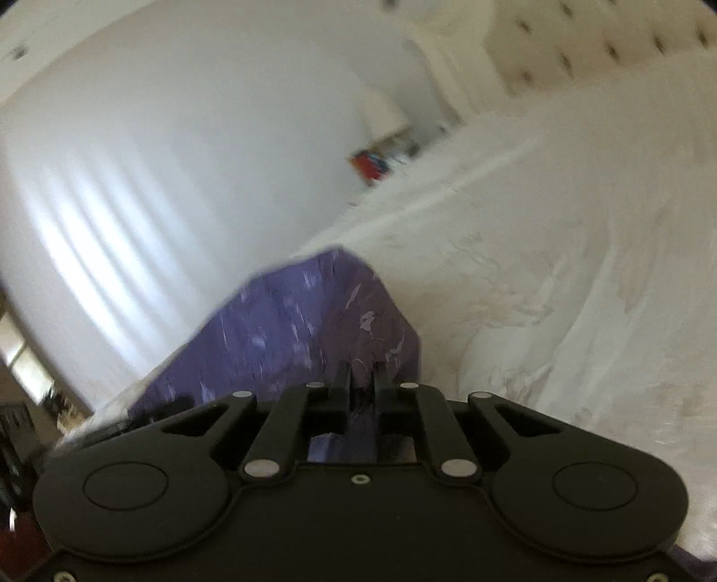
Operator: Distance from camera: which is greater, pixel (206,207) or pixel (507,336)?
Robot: pixel (206,207)
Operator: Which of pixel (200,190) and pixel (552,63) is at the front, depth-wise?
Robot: pixel (552,63)
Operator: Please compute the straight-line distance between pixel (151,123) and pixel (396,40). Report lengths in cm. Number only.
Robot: 105.1
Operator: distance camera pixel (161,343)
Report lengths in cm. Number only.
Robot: 118.2
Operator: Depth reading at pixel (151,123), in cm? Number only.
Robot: 100.6
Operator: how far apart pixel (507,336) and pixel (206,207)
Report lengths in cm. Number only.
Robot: 128.1
